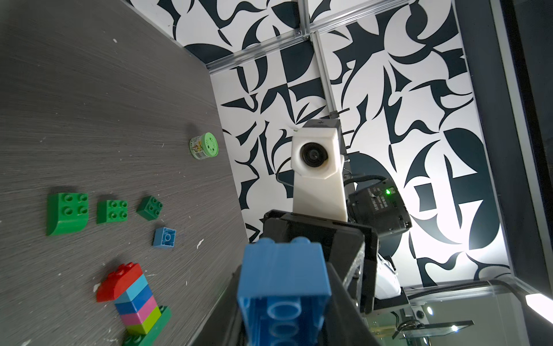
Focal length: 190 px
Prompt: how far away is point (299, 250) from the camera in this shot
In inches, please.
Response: Its depth is about 2.9 inches.

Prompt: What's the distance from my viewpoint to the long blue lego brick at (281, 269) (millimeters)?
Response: I'd estimate 68 millimeters.

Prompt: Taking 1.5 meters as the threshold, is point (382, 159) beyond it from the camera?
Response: No

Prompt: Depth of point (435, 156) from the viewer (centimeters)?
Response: The depth is 71.7 centimeters.

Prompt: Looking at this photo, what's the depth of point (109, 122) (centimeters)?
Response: Approximately 34.7 centimeters.

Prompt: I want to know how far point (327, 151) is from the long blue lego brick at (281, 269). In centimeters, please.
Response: The distance is about 9.5 centimeters.

